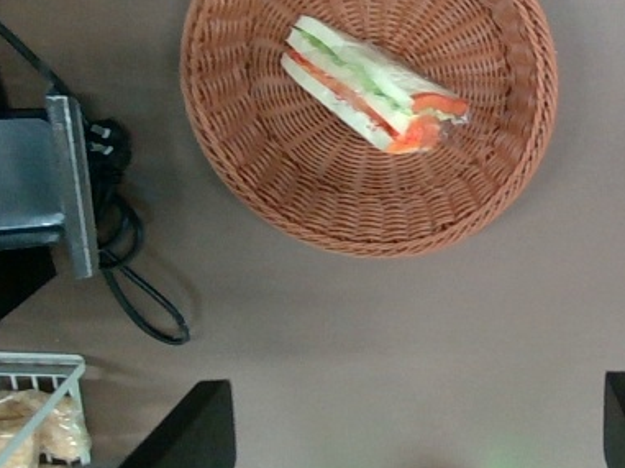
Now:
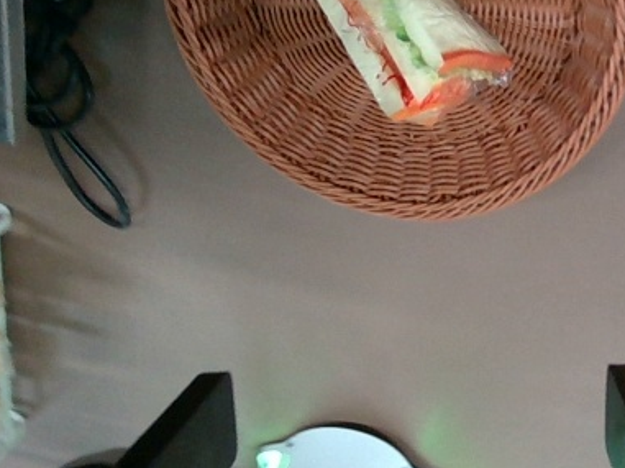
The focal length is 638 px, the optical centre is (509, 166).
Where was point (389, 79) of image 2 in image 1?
[377, 127]
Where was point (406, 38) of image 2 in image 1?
[381, 94]
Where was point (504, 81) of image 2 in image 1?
[465, 120]
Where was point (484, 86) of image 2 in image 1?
[451, 127]
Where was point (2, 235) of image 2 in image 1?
[80, 381]
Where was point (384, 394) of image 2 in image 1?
[442, 441]
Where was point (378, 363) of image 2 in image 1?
[429, 411]
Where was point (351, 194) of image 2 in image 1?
[369, 245]
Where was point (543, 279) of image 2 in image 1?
[548, 285]
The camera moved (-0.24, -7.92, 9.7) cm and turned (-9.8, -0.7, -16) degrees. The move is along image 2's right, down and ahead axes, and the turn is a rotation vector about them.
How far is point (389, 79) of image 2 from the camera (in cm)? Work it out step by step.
In image 1: (377, 127)
Lens distortion: small
Corrected for the turn = (377, 127) rotated by (9.8, 0.7, 16) degrees = (413, -18)
Shift in y = -18 - 79 = -97 px
Pixels from centre = -18 - 166 = -184 px
Depth = (focal length * move down - pixels from centre * move ahead) / shift = (638 * (-7.92) - (-184) * 9.7) / (-97) = (-5052.96 - (-1784.8)) / (-97) = -3268.16 / (-97) = 33.7 cm
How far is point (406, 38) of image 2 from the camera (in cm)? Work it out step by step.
In image 1: (381, 94)
Lens distortion: small
Corrected for the turn = (381, 94) rotated by (9.8, 0.7, 16) degrees = (425, -51)
Shift in y = -51 - 38 = -89 px
Pixels from centre = -51 - 166 = -217 px
Depth = (focal length * move down - pixels from centre * move ahead) / shift = (638 * (-7.92) - (-217) * 9.7) / (-89) = (-5052.96 - (-2104.9)) / (-89) = -2948.06 / (-89) = 33.1 cm
